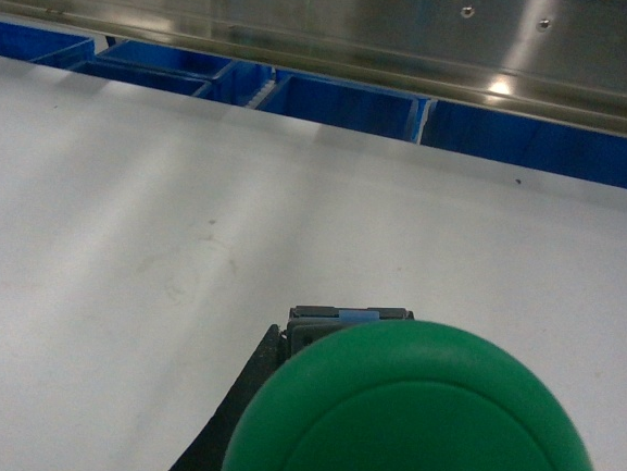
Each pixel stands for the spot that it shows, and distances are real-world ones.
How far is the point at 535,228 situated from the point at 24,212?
18.52 inches

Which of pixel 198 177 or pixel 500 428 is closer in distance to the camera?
pixel 500 428

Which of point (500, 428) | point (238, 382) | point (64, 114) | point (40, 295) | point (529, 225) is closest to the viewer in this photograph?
point (500, 428)

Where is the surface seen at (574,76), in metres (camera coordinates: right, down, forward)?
(0.208, -0.127, 0.349)

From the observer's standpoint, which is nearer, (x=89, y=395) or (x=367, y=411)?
(x=367, y=411)

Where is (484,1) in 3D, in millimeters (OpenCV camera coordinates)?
(129, -177, 329)

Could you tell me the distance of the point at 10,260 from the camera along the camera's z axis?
0.351 meters

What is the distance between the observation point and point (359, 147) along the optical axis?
47.0 cm

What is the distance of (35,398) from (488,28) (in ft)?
1.387

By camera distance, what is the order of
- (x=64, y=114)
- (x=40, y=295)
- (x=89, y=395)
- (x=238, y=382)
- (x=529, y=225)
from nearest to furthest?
1. (x=238, y=382)
2. (x=89, y=395)
3. (x=40, y=295)
4. (x=529, y=225)
5. (x=64, y=114)

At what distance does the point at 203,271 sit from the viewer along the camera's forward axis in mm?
355

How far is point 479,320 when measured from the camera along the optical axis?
341mm

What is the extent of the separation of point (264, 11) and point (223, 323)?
0.872ft

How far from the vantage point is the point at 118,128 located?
0.469 m

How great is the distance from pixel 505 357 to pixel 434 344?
12mm

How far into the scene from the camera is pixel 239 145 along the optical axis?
0.461 meters

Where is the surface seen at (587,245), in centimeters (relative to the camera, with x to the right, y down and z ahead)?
(25.1, 0.9, 39.8)

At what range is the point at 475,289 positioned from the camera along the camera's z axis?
1.179 ft

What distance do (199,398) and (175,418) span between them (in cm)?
1.9

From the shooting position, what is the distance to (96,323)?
0.318 m

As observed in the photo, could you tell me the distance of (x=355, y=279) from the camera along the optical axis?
36.0cm

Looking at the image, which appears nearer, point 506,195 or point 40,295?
point 40,295

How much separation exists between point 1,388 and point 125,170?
22.3 centimetres
